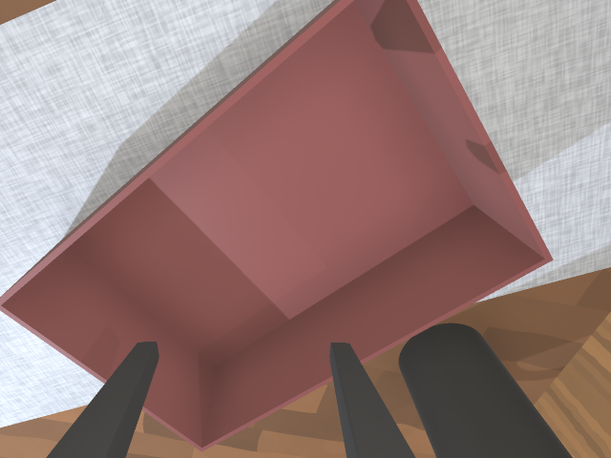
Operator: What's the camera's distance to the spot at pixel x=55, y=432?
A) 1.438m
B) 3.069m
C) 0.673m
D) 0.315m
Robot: D
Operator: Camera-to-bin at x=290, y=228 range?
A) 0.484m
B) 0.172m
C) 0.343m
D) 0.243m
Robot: D
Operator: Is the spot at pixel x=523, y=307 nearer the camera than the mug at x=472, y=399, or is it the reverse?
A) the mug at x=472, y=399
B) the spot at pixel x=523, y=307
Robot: A
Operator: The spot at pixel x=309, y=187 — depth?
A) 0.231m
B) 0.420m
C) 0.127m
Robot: A
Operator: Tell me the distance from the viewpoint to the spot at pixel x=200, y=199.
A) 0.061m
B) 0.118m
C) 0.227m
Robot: C
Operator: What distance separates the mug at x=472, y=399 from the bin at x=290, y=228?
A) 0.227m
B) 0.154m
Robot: B
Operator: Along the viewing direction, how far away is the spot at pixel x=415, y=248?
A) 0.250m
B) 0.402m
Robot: A
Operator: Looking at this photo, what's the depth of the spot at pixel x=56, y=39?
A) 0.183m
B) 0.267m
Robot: A
